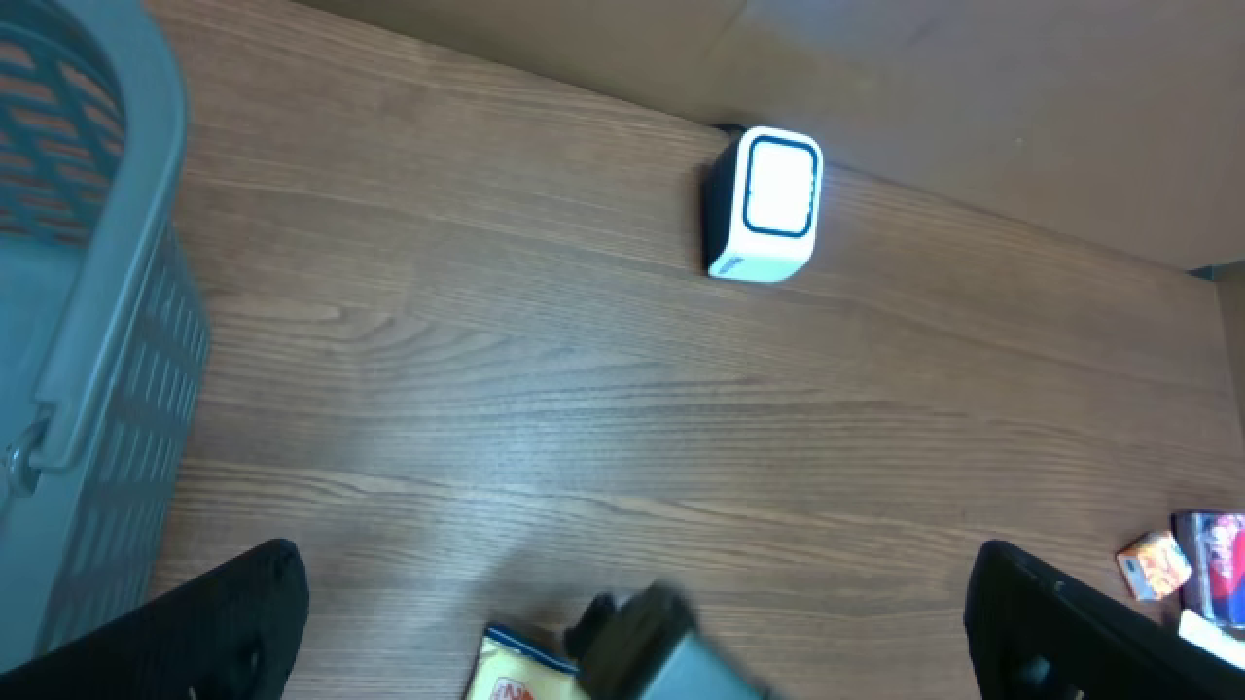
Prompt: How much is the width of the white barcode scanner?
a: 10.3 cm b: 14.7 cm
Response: a

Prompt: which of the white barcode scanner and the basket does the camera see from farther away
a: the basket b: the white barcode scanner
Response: b

